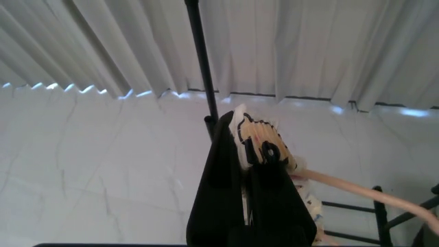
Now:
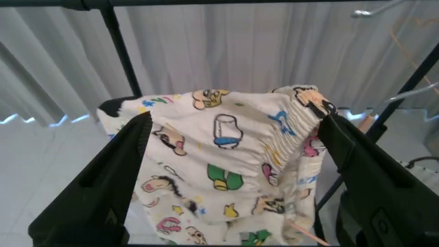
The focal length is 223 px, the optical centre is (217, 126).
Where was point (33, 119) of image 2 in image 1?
[105, 90]
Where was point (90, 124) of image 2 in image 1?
[152, 99]
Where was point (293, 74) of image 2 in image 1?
[377, 66]
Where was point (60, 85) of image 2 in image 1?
[129, 61]
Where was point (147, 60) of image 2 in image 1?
[211, 40]
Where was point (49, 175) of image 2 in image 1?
[115, 144]
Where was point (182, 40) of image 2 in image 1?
[250, 21]
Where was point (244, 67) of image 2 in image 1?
[317, 54]
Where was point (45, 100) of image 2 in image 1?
[116, 74]
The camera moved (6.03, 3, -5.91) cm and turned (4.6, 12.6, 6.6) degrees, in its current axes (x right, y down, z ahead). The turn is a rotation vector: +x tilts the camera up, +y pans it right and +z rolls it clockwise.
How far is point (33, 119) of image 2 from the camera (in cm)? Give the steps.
Match in image 1: (105, 90)
Lens distortion: small
With the camera's turn undone = (105, 90) rotated by (-4.6, -12.6, -6.6) degrees = (33, 122)
Parallax in y = 122 - 119 = 3 px, too small to triangulate
Estimated depth ≈ 177.7 cm
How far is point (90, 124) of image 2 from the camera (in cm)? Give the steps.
Match in image 1: (152, 99)
Lens distortion: small
With the camera's turn undone = (152, 99) rotated by (-4.6, -12.6, -6.6) degrees = (93, 127)
Parallax in x = 93 - 90 = 3 px, too small to triangulate
Estimated depth ≈ 173.5 cm
